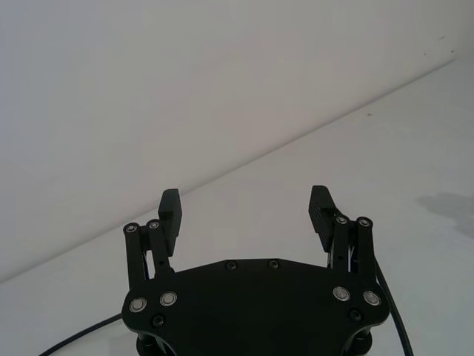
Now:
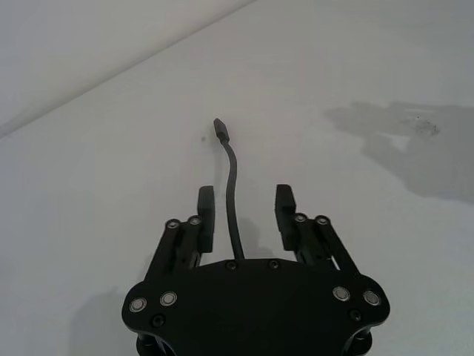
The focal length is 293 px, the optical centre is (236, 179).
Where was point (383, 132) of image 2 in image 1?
[465, 219]
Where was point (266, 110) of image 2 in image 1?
[357, 200]
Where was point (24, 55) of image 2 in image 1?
[179, 158]
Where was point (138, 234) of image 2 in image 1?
hidden
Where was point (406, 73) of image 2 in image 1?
out of view
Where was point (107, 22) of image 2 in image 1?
[231, 136]
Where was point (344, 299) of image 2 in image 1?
on the gripper
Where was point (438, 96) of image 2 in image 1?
out of view
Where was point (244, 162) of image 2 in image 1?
hidden
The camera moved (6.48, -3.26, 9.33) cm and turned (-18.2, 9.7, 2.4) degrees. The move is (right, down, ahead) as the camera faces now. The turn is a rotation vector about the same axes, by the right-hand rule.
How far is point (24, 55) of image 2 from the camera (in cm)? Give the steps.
Same point in image 1: (179, 158)
Lens distortion: small
With the camera's turn undone = (179, 158) rotated by (18.2, -9.7, -2.4) degrees = (115, 59)
Disparity in x = 115 - 24 = 91 px
Pixels from centre = 115 - 236 = -121 px
Depth = (focal length * move right - pixels from centre * move ahead) / disparity = (293 * 6.48 - (-121) * 9.33) / 91 = (1898.64 - (-1128.93)) / 91 = 3027.57 / 91 = 33.3 cm
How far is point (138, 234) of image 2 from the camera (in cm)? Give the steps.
Same point in image 1: hidden, so can't triangulate
Depth: about 27.4 cm
